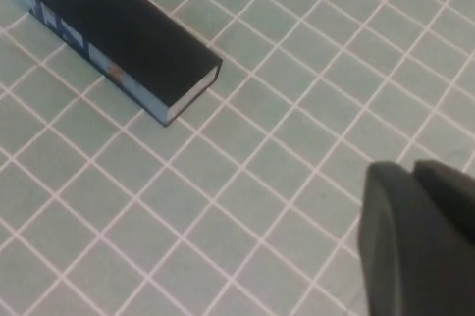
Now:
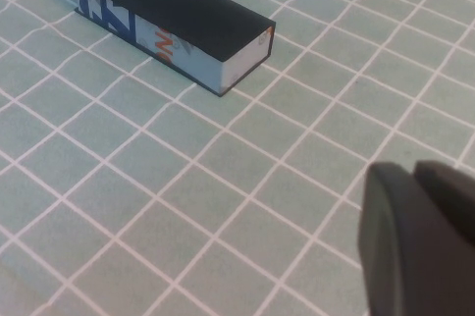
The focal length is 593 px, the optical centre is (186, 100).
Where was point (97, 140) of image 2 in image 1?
[49, 172]
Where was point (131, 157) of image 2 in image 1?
[80, 191]
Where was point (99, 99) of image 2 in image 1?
[52, 125]
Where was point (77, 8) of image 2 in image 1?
[31, 9]
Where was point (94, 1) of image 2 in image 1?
[49, 14]
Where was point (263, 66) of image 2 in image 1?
[208, 91]
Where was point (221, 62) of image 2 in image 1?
[167, 106]
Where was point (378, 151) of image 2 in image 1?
[298, 193]
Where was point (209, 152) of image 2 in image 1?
[150, 188]
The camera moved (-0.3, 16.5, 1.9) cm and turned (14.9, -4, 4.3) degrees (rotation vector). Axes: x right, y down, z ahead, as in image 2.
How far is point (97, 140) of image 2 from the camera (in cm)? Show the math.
Match in image 1: (49, 172)
Lens distortion: small
With the camera's turn undone = (49, 172) rotated by (-14.9, 4, -4.3) degrees = (96, 345)
Disparity in y = 345 - 140 = 205 px
Pixels from centre = 345 - 100 = 245 px
Depth = (focal length × move down - pixels from centre × move ahead) / disparity = (593 × 16.5 - 245 × 1.9) / 205 = (9784.5 - 465.5) / 205 = 9319 / 205 = 45.5 cm
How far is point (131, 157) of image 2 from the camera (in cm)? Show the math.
Match in image 1: (80, 191)
Lens distortion: small
With the camera's turn undone = (80, 191) rotated by (-14.9, 4, -4.3) degrees = (129, 364)
Disparity in y = 364 - 157 = 207 px
Pixels from centre = 364 - 100 = 264 px
Depth = (focal length × move down - pixels from centre × move ahead) / disparity = (593 × 16.5 - 264 × 1.9) / 207 = (9784.5 - 501.6) / 207 = 9282.9 / 207 = 44.8 cm
